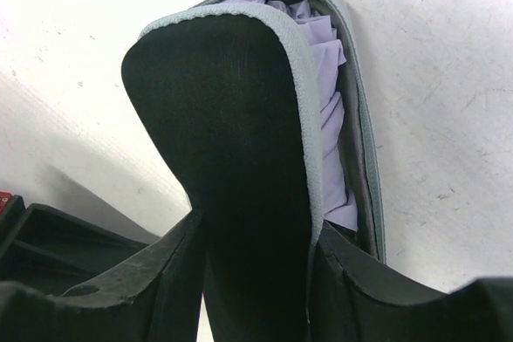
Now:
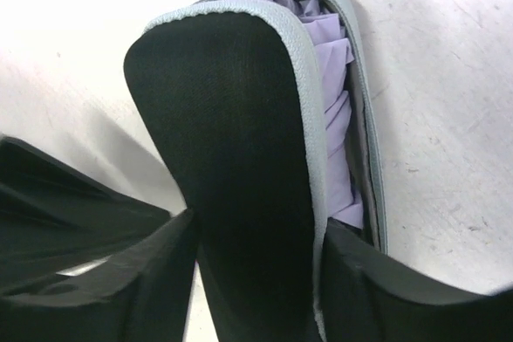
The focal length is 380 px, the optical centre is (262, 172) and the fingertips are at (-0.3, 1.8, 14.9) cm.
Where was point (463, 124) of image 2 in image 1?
[419, 95]
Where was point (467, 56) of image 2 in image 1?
[413, 29]
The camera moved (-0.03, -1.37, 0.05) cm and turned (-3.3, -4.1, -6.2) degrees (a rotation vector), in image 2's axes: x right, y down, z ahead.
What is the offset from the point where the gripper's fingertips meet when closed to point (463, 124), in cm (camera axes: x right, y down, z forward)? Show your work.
Same point in image 1: (419, 95)
Lens distortion: small
With the camera's turn undone = (419, 95) rotated by (3.3, 4.1, 6.2) degrees = (463, 89)
Parallax in y = 89 − 124 = -35 px
Pixels from centre = 89 − 172 = -83 px
Depth = (focal length × move down − pixels from centre × move ahead) / parallax = (380 × (-1.37) − (-83) × 0.05) / (-35) = (-520.6 − (-4.15)) / (-35) = -516.45 / (-35) = 14.8 cm
Right of the camera = (x − centre x) × depth / focal length = (463 − 262) × 14.8 / 380 = 7.8 cm
Down from the camera = (y − centre y) × depth / focal length = (124 − 172) × 14.8 / 380 = -1.9 cm
Offset = (right, down, depth) − fingertips = (7.8, -1.9, 14.8) − (-0.3, 1.8, 14.9) = (8.1, -3.7, -0.1) cm
Would the fingertips close on that exact spot? no
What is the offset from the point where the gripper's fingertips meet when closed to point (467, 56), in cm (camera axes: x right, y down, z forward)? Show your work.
Same point in image 1: (413, 29)
Lens distortion: small
With the camera's turn undone = (413, 29) rotated by (3.3, 4.1, 6.2) degrees = (466, 18)
Parallax in y = 18 − 56 = -38 px
Pixels from centre = 18 − 172 = -154 px
Depth = (focal length × move down − pixels from centre × move ahead) / parallax = (380 × (-1.37) − (-154) × 0.05) / (-38) = (-520.6 − (-7.7)) / (-38) = -512.9 / (-38) = 13.5 cm
Right of the camera = (x − centre x) × depth / focal length = (467 − 262) × 13.5 / 380 = 7.3 cm
Down from the camera = (y − centre y) × depth / focal length = (56 − 172) × 13.5 / 380 = -4.1 cm
Offset = (right, down, depth) − fingertips = (7.3, -4.1, 13.5) − (-0.3, 1.8, 14.9) = (7.6, -5.9, -1.4) cm
Would the fingertips close on that exact spot? no
